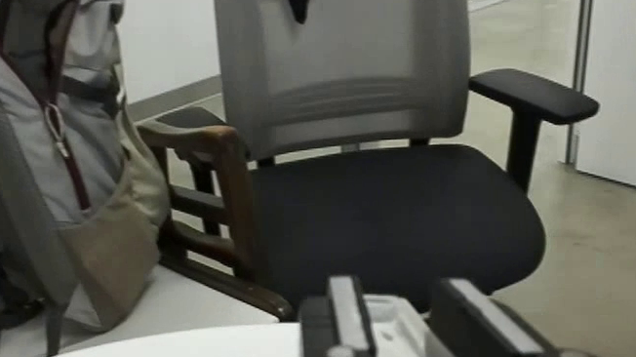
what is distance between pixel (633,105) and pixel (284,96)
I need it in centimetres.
149.7

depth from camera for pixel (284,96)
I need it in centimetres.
129.6

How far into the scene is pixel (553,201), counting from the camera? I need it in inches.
96.5

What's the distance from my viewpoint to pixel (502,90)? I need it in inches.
51.7

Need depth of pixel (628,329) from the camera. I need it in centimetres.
180.5

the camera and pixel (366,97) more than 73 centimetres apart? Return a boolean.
True

